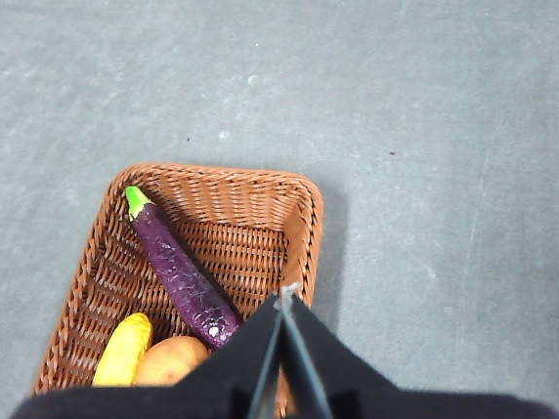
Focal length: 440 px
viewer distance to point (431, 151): 46 cm.
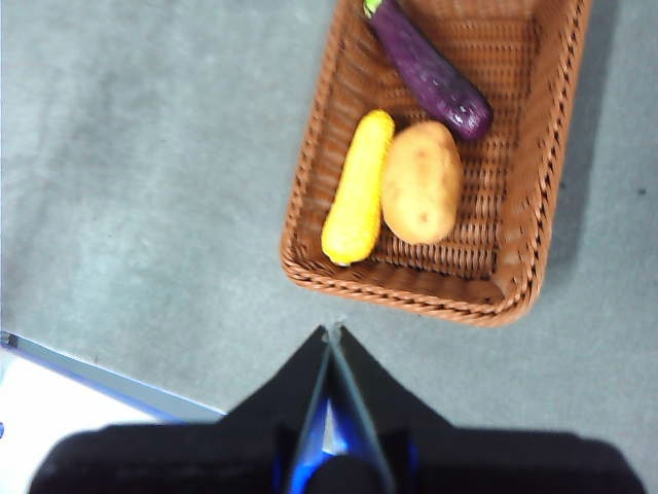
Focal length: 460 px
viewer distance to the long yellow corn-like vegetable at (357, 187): 36 cm.
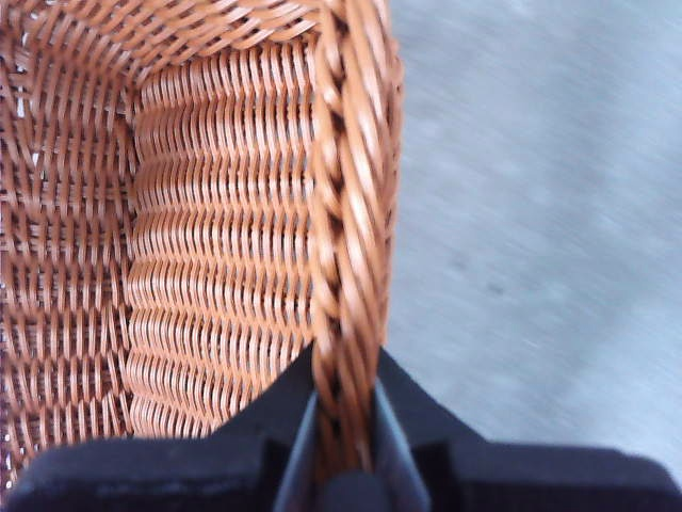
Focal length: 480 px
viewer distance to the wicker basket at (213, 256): 20 cm.
